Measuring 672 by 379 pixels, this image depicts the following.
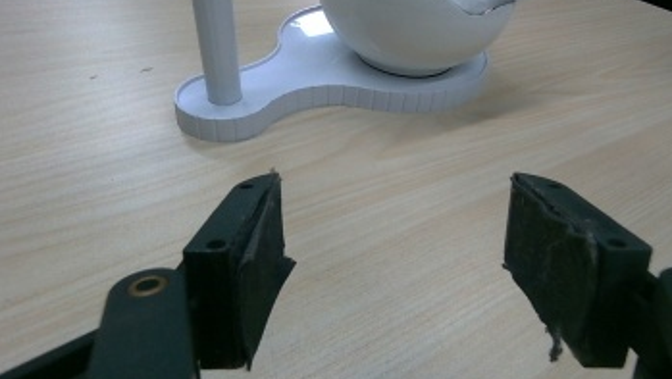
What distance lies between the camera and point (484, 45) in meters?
0.26

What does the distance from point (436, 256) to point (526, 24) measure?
0.35 meters

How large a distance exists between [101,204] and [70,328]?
0.06 metres

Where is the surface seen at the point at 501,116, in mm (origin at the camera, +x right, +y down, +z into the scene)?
(117, -52, 286)

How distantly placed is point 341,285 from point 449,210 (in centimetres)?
7.3

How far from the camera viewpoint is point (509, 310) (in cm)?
17.1

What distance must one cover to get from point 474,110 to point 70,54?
29.2cm

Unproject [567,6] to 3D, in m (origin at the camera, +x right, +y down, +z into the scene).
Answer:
(0.283, -0.224, 0.483)

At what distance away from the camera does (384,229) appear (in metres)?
0.20

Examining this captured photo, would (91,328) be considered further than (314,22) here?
No

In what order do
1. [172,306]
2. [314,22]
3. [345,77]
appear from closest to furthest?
[172,306]
[345,77]
[314,22]

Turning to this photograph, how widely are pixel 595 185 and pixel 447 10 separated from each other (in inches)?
5.27

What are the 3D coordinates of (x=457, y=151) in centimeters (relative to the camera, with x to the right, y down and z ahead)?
(7.5, -2.4, 25.2)

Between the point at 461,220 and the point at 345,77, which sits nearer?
the point at 461,220

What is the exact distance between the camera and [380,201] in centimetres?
21.5

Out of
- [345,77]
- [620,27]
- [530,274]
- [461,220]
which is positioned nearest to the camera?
[530,274]

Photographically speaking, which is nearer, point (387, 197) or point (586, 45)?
point (387, 197)

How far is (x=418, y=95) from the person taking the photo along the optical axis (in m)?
0.27

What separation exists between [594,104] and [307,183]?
240 millimetres

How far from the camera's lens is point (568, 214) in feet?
0.25

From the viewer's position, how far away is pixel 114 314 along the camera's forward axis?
63mm

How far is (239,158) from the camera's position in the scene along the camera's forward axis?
23.3 cm

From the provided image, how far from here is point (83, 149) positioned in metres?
0.23
